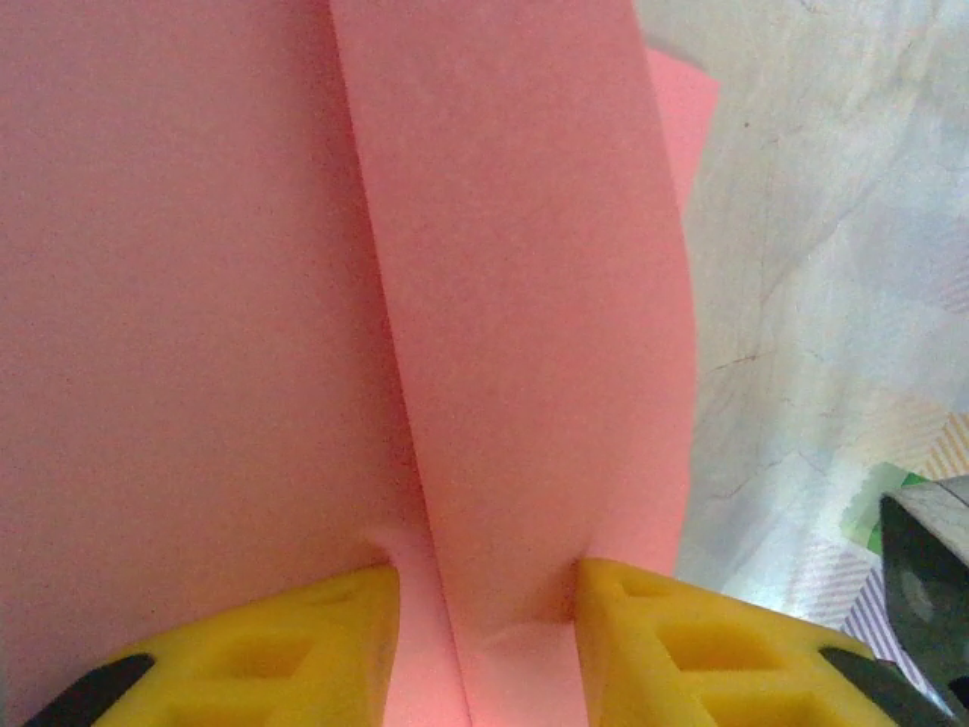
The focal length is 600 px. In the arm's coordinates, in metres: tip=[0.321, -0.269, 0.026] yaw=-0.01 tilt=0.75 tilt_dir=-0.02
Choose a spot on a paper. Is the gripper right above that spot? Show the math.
Paper: at (206, 427)
Going straight down, the gripper lands at: (466, 578)
Error right in the picture ≈ -0.030 m
Error up in the picture ≈ 0.040 m
Picture right, in the arm's axes = (cos(yaw), sin(yaw)) = (cos(-0.01), sin(-0.01)) = (1.000, -0.010)
Picture up, in the arm's axes = (-sin(yaw), cos(yaw)) = (0.010, 1.000)
Move = error right * picture right + error up * picture up = -0.030 * (1.000, -0.010) + 0.040 * (0.010, 1.000) = (-0.030, 0.040) m
New position = tip + move = (0.321, -0.269) + (-0.030, 0.040) = (0.291, -0.229) m
Distance to move = sqrt((-0.030)^2 + 0.040^2) = 0.050 m
Lined up (within 0.02 m)? 0.050 >= 0.02, so no
